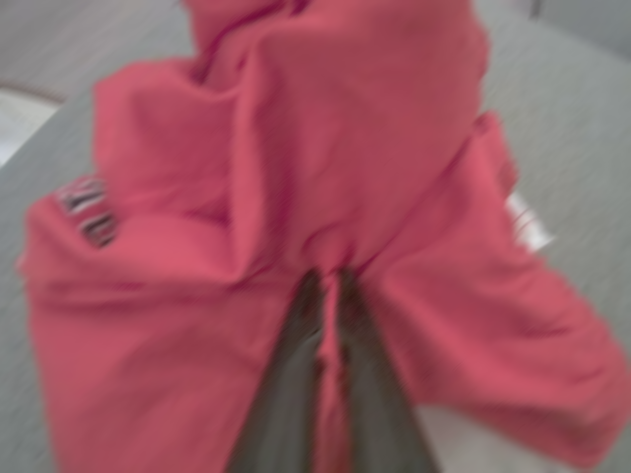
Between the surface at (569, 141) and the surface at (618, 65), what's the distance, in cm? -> Around 9.3 centimeters
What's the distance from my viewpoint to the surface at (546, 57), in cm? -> Around 17.8 centimeters
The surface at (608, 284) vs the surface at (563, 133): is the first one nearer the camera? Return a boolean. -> True
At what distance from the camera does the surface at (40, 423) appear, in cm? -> Around 9.5 centimeters
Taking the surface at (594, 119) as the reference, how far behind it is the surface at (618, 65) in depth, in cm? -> Around 2.7 centimeters
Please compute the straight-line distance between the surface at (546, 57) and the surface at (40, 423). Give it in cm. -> Around 28.2 centimeters
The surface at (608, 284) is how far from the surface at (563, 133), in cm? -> Around 7.6 centimeters
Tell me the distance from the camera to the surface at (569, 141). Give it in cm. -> Around 14.8 centimeters
